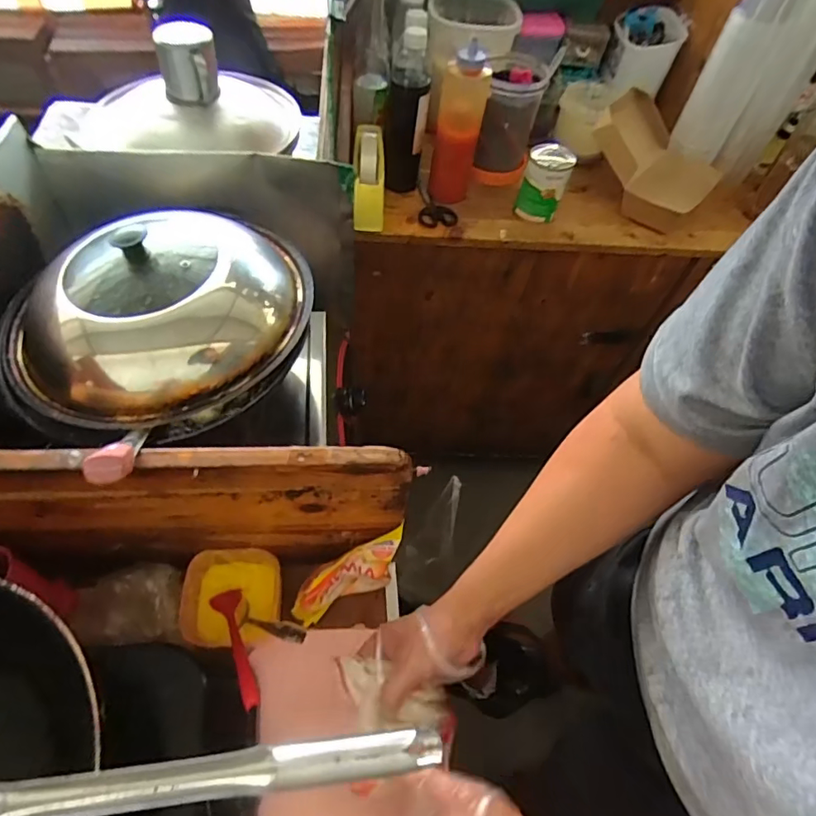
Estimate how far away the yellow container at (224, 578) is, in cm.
56.9
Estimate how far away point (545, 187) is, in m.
0.833
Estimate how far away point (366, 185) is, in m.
0.844
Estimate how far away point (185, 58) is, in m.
0.709
